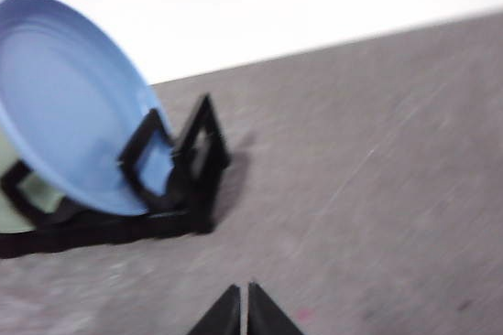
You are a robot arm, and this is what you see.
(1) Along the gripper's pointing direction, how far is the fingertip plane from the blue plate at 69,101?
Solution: Approx. 263 millimeters.
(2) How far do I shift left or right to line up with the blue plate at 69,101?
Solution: Left by 150 millimeters.
